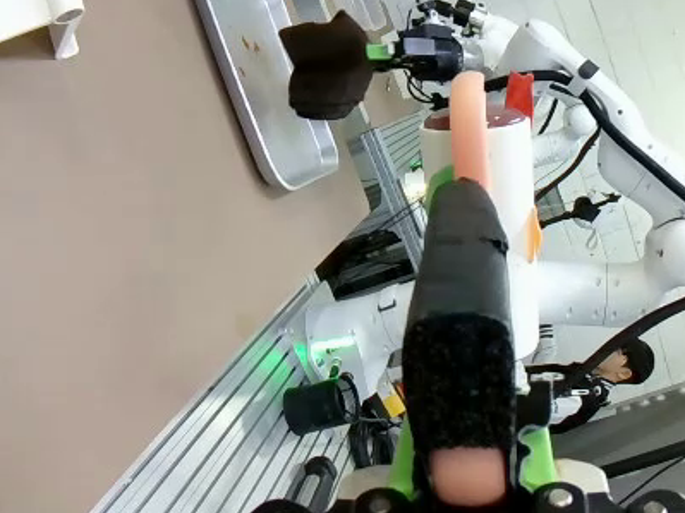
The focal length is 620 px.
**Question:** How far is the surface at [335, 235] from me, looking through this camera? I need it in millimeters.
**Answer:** approx. 1021 mm

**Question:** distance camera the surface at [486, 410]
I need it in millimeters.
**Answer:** approx. 97 mm

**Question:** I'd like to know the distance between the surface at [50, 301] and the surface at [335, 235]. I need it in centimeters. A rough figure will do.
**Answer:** approx. 62 cm

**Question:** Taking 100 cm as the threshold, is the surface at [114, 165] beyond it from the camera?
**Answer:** no

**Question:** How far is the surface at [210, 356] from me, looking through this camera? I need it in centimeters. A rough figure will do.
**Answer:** approx. 61 cm

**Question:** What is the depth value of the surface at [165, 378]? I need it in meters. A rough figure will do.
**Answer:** approx. 0.54 m

